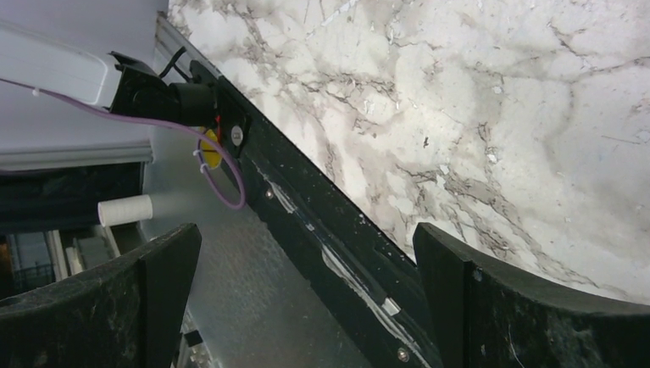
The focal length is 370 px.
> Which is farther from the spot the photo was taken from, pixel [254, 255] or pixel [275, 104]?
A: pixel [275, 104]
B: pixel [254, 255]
B
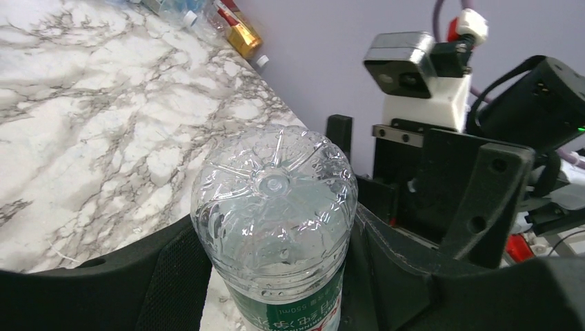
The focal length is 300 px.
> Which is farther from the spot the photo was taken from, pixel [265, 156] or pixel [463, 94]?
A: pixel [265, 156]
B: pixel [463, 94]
B
